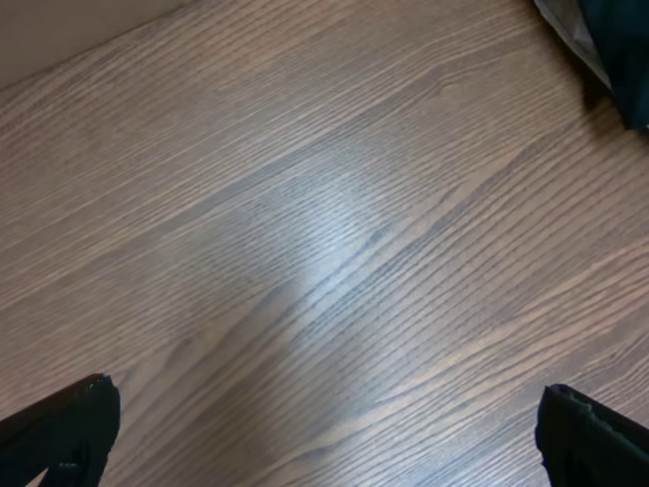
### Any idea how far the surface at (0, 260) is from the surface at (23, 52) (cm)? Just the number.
16.3

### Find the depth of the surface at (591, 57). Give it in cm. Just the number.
38.6

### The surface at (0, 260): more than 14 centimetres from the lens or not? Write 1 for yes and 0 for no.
1

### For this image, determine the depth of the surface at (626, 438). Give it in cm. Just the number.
6.8

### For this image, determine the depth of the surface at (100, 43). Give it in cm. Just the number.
37.5

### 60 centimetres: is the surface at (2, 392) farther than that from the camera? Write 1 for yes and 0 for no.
0

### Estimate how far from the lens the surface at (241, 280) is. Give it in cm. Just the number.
35.9

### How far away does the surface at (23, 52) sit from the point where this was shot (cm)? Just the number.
34.0

